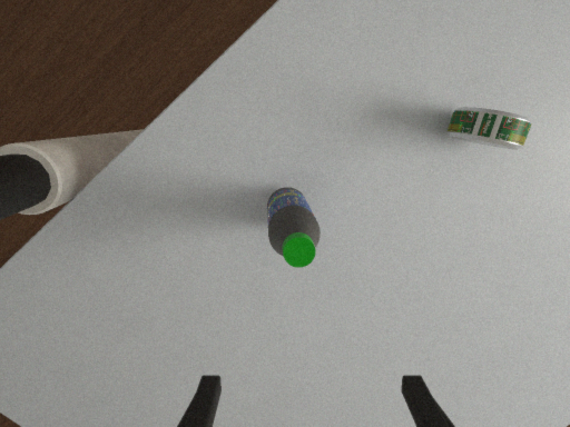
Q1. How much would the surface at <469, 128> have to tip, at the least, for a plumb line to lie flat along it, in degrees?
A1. 32 deg

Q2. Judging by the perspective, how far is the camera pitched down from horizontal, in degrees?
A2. 74 deg

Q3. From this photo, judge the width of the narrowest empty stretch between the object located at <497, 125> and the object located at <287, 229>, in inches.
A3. 7.6 inches

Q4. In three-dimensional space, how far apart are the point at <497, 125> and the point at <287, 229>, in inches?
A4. 10.3 inches

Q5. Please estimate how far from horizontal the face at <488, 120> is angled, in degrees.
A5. 35 deg

